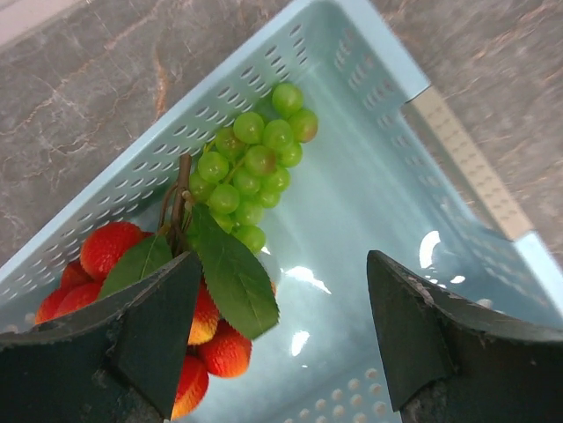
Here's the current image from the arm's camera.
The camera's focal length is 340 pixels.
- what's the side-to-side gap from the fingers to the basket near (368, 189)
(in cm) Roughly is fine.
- Right 6cm
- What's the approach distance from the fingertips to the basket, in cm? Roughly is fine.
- 8cm
